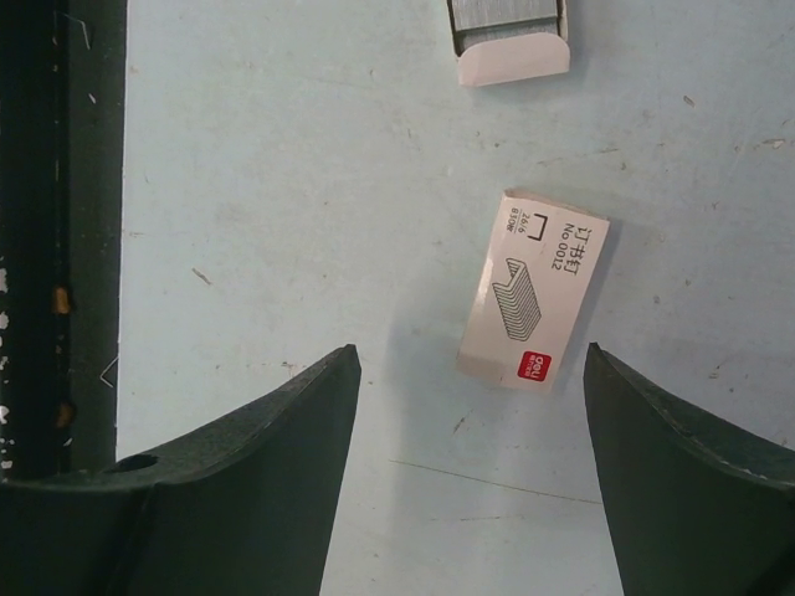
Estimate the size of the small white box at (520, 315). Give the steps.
True size ≈ 5.4 cm
Opposite edges: (498, 383), (558, 203)
Size in the image = √((558 - 498)² + (383 - 203)²) = 190 px
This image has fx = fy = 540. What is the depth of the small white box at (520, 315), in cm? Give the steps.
Depth = focal length × true size / size in the image = 540 × 5.4 / 190 = 15.3 cm
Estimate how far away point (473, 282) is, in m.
0.17
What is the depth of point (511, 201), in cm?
14.5
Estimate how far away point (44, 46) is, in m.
0.16
